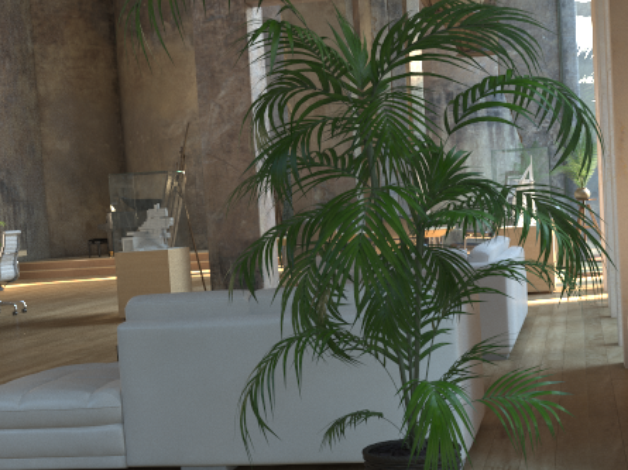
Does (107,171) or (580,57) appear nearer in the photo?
(107,171)

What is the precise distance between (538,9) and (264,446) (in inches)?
614

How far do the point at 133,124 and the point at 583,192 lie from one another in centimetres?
1695

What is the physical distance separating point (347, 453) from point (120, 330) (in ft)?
3.36

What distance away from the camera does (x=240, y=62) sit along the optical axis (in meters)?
13.7

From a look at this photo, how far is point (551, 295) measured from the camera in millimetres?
12822

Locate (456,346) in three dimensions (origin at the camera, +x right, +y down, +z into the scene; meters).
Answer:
(0.53, 0.42, 4.63)

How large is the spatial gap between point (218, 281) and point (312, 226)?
34.2ft

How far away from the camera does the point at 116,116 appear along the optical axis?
98.1 ft

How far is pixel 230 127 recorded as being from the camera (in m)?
13.7

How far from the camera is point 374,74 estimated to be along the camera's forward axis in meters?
3.73

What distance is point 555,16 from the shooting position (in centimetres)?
1927

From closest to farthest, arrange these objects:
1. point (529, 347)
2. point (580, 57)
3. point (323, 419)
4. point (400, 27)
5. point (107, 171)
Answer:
point (400, 27), point (323, 419), point (529, 347), point (107, 171), point (580, 57)

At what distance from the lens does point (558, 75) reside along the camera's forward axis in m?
19.3

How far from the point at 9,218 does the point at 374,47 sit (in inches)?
952

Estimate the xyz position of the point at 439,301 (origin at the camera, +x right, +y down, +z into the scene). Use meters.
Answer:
(0.41, 0.22, 4.01)

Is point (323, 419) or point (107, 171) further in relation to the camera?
point (107, 171)

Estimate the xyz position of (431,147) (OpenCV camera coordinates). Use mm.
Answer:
(365, -270, 3888)

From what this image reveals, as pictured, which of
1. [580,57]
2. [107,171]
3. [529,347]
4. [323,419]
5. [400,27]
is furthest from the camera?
[580,57]

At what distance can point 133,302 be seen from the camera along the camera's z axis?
5017 mm

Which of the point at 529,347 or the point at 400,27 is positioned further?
the point at 529,347

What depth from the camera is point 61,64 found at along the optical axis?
1141 inches

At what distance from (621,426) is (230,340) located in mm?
1797
